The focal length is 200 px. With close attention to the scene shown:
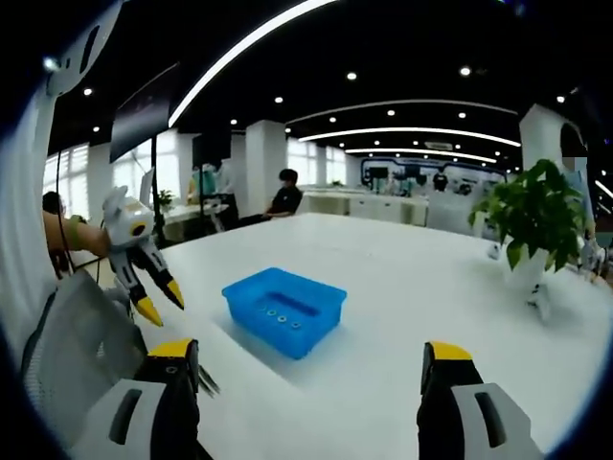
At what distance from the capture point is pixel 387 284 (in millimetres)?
419

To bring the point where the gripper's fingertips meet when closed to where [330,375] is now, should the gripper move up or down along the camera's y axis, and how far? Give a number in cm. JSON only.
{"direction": "down", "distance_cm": 9.3}

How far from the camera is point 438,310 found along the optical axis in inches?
12.05

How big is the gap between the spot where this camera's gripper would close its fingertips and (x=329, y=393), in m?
0.12

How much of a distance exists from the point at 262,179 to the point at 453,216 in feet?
10.73

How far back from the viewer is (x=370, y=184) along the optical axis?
5.20 metres

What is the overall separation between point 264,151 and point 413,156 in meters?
3.80

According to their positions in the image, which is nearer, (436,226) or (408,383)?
(408,383)

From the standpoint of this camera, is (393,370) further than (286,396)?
Yes

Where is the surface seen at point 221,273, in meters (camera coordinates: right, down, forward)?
(-0.222, 0.071, 0.478)

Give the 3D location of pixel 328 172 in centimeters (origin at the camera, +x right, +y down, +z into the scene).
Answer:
(53.9, -208.9, 552.7)

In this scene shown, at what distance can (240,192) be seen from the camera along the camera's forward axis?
4286mm

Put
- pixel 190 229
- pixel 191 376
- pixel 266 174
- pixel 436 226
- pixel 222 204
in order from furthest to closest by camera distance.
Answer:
pixel 266 174 > pixel 190 229 > pixel 222 204 > pixel 436 226 > pixel 191 376

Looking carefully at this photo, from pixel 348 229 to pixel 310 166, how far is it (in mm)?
5101

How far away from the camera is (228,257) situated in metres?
0.58

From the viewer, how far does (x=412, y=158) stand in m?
4.51

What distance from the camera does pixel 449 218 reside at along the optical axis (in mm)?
1332

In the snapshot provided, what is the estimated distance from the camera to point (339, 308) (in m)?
0.28

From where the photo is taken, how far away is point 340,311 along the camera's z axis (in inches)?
11.33

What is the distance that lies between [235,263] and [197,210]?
171.6 cm

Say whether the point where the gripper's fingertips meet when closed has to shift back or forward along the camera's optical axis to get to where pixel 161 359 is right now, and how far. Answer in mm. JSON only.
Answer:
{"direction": "back", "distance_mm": 61}

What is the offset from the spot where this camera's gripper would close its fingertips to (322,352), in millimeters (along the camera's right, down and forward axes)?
(14, 81, 121)

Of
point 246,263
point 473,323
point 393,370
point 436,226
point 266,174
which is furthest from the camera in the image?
point 266,174

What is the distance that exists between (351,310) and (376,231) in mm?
615

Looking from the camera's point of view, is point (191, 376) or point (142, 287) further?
point (142, 287)

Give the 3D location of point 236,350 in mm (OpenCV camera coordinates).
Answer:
(-102, 145, 243)

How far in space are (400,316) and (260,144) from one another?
398.5 centimetres
